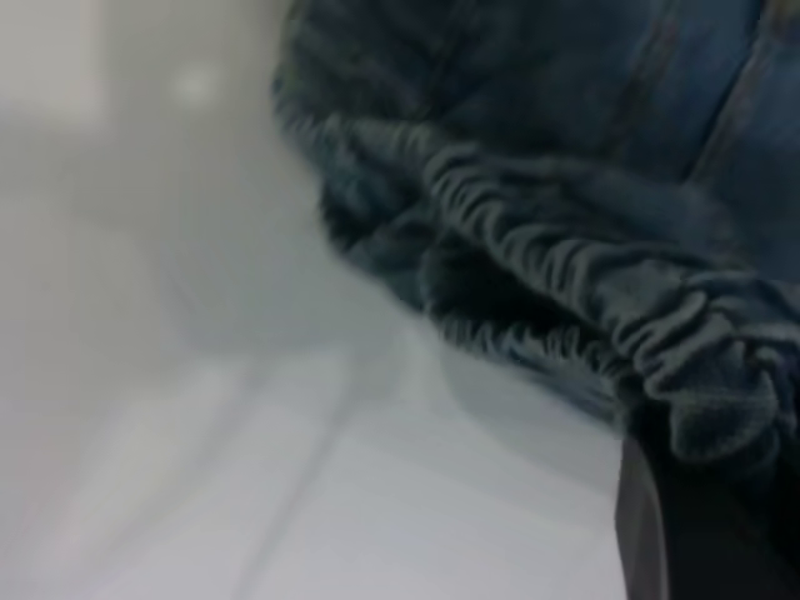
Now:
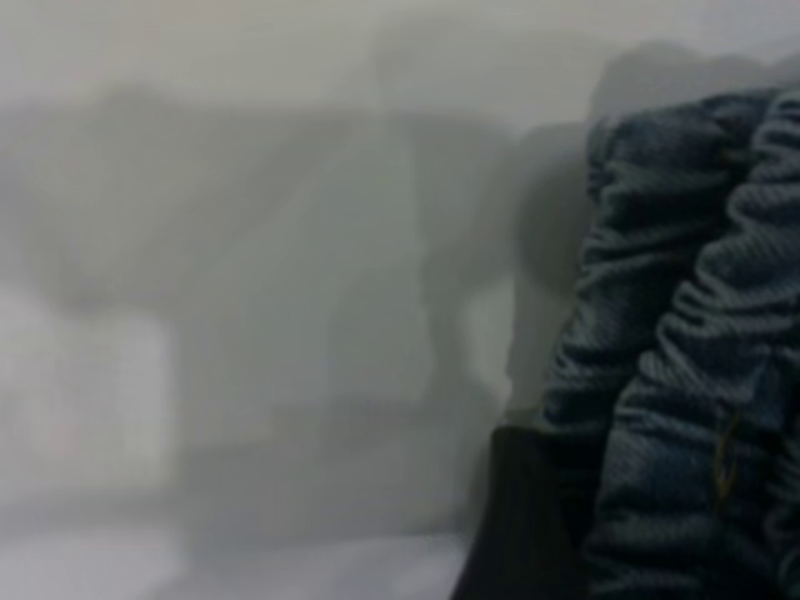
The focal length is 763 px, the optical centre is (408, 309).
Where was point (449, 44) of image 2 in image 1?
out of view
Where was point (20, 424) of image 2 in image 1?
out of view
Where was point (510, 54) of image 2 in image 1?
out of view
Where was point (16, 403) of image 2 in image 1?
out of view
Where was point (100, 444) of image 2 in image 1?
out of view
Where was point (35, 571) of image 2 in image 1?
out of view
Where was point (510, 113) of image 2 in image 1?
out of view
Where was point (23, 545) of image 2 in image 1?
out of view
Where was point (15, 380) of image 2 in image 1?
out of view
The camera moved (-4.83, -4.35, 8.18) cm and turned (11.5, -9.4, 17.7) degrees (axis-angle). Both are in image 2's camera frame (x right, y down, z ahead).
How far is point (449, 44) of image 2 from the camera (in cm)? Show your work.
Same point in image 1: out of view, so can't triangulate
Estimated depth: about 21.7 cm
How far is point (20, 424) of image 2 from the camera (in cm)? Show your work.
Same point in image 1: out of view, so can't triangulate
Estimated depth: about 18.8 cm
